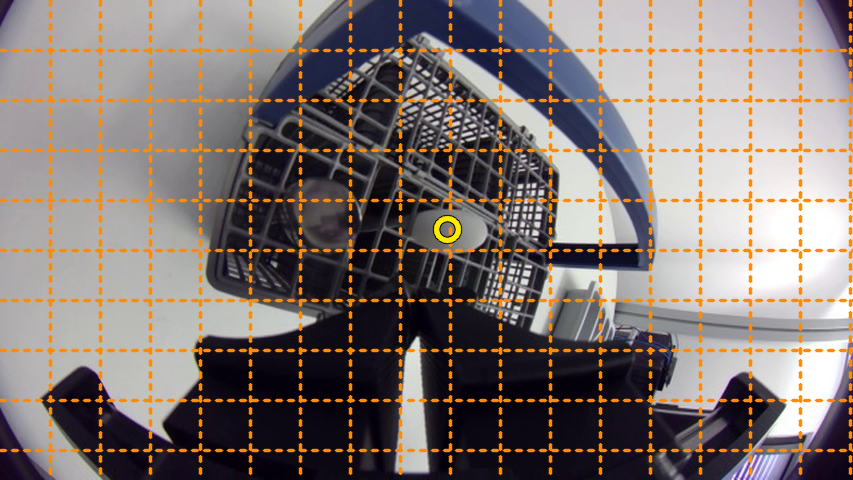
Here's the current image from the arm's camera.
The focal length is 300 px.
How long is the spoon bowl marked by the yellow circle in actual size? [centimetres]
~3.5cm
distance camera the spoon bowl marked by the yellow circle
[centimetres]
~13.0cm
